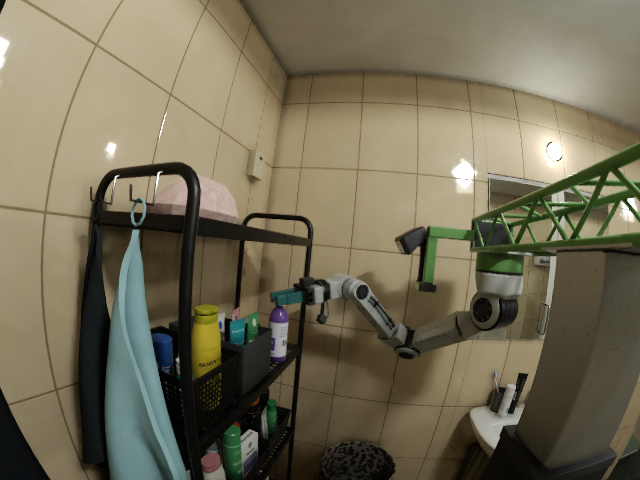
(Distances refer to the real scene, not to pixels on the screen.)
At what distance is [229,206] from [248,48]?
2.385 ft

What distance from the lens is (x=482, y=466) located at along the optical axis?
2.714 ft

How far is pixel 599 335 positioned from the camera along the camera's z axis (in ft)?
0.579

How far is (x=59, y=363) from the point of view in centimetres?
30.6

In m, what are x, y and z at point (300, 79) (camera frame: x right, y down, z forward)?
(-0.097, -0.797, 1.198)

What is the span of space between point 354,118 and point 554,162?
97.2cm

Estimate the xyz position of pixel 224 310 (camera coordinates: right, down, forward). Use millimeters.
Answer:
(-341, 252, 916)

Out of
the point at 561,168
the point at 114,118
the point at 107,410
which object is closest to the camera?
the point at 107,410

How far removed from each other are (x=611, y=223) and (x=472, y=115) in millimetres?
923

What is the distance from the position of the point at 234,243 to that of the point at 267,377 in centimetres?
50.4

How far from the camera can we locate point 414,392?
3.302 ft

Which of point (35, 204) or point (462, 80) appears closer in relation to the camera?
point (35, 204)

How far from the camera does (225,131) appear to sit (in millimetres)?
811

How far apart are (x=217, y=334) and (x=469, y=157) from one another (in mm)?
1115

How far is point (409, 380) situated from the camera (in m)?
1.016

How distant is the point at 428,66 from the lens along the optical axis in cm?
99.0

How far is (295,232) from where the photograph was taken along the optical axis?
116.1cm

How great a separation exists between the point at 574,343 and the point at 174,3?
40.38 inches

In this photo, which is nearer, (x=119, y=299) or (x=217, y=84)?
(x=119, y=299)

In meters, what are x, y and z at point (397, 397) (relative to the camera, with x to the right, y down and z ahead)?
(0.337, 0.684, 1.022)

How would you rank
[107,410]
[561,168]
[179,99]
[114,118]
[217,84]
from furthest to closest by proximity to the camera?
[561,168] > [217,84] > [179,99] > [114,118] > [107,410]

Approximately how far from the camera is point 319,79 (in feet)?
3.854

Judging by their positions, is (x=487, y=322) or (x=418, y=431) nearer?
(x=487, y=322)
